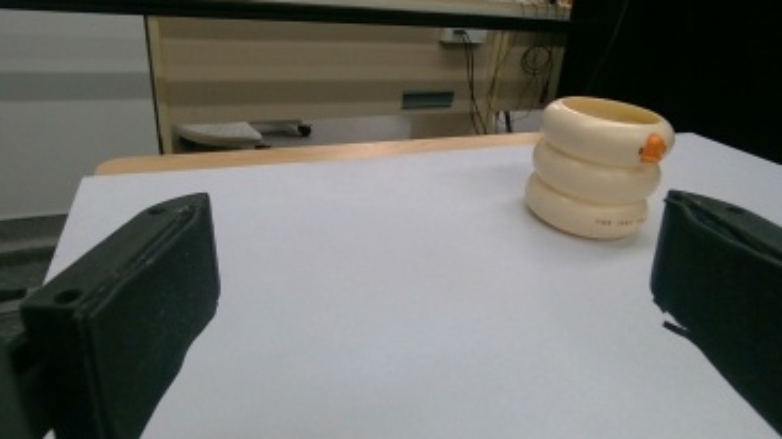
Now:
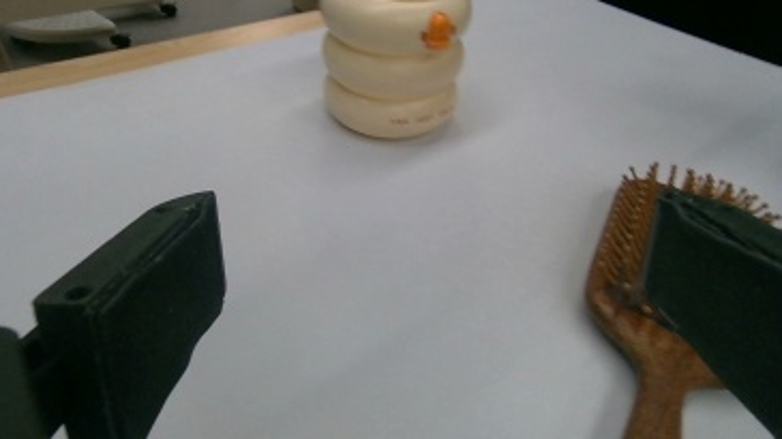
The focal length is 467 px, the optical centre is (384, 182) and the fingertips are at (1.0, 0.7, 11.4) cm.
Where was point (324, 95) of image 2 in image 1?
[526, 194]
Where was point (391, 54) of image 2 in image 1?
[605, 163]
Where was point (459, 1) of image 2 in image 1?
[667, 128]
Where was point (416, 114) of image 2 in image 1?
[619, 218]
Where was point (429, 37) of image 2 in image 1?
[645, 152]
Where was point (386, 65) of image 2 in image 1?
[596, 172]
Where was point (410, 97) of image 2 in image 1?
[615, 202]
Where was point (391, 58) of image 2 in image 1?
[603, 166]
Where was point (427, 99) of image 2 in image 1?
[630, 206]
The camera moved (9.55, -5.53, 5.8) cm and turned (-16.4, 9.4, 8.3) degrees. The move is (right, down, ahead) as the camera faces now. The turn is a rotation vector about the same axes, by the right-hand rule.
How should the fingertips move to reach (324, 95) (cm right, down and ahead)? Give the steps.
Same point in image 1: (526, 194)
Lens distortion: small
Corrected for the turn = (526, 194) rotated by (16.4, -9.4, -8.3) degrees = (440, 44)
Parallax in x = 440 - 324 = 116 px
Pixels from centre = 440 - 384 = 56 px
Depth = (focal length * move right - pixels from centre * move ahead) / parallax = (467 * 9.55 - 56 * 5.8) / 116 = (4459.85 - 324.8) / 116 = 4135.05 / 116 = 35.6 cm
Right of the camera = (x - centre x) * depth / focal length = (324 - 384) * 35.6 / 467 = -4.6 cm
Down from the camera = (y - centre y) * depth / focal length = (95 - 182) * 35.6 / 467 = -6.6 cm
Offset = (right, down, depth) - fingertips = (-4.6, -6.6, 35.6) - (1.0, 0.7, 11.4) = (-5.6, -7.3, 24.2) cm
Would the fingertips close on that exact spot? no
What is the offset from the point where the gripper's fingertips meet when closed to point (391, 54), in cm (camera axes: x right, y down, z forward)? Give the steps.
Same point in image 1: (605, 163)
Lens distortion: small
Corrected for the turn = (605, 163) rotated by (16.4, -9.4, -8.3) degrees = (513, 2)
Parallax in x = 513 - 391 = 122 px
Pixels from centre = 513 - 384 = 129 px
Depth = (focal length * move right - pixels from centre * move ahead) / parallax = (467 * 9.55 - 129 * 5.8) / 122 = (4459.85 - 748.2) / 122 = 3711.65 / 122 = 30.4 cm
Right of the camera = (x - centre x) * depth / focal length = (391 - 384) * 30.4 / 467 = 0.5 cm
Down from the camera = (y - centre y) * depth / focal length = (54 - 182) * 30.4 / 467 = -8.3 cm
Offset = (right, down, depth) - fingertips = (0.5, -8.3, 30.4) - (1.0, 0.7, 11.4) = (-0.5, -9.0, 19.0) cm
Would the fingertips close on that exact spot? no
